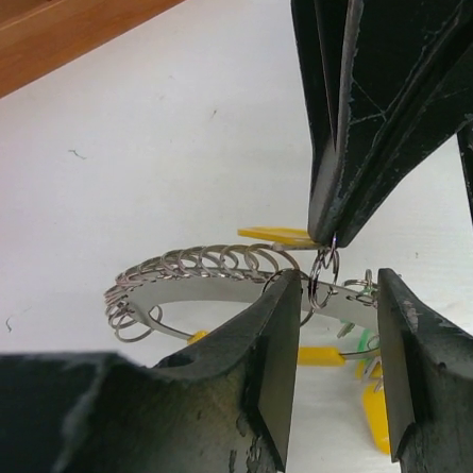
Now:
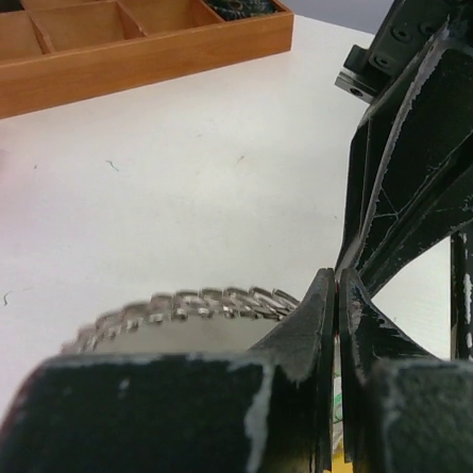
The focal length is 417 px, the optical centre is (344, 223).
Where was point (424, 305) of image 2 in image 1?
[445, 233]
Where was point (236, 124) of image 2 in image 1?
[199, 75]
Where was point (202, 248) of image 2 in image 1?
[197, 224]
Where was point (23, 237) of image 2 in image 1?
[6, 255]
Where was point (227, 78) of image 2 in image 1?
[176, 22]
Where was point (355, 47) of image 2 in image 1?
out of view
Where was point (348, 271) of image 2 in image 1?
moved
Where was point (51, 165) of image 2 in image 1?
[11, 169]
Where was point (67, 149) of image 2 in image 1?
[23, 147]
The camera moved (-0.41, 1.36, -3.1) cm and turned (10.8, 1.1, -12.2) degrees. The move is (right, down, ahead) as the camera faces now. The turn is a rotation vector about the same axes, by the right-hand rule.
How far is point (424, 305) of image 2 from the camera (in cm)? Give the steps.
Match in image 1: (445, 233)
Lens distortion: small
Corrected for the turn = (445, 233) rotated by (-10.8, -1.1, 12.2) degrees = (426, 333)
Shift in y = 333 - 305 = 28 px
Pixels from centre = 333 - 223 = 110 px
Depth = (focal length * move down - pixels from centre * move ahead) / shift = (417 * 1.36 - 110 * (-3.1)) / 28 = (567.12 - (-341)) / 28 = 908.12 / 28 = 32.4 cm
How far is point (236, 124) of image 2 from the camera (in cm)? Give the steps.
Match in image 1: (199, 75)
Lens distortion: small
Corrected for the turn = (199, 75) rotated by (-10.8, -1.1, 12.2) degrees = (223, 131)
Shift in x = 223 - 236 = -13 px
Pixels from centre = 223 - 344 = -121 px
Depth = (focal length * move right - pixels from centre * move ahead) / shift = (417 * (-0.41) - (-121) * (-3.1)) / (-13) = (-170.97 - 375.1) / (-13) = -546.07 / (-13) = 42.0 cm
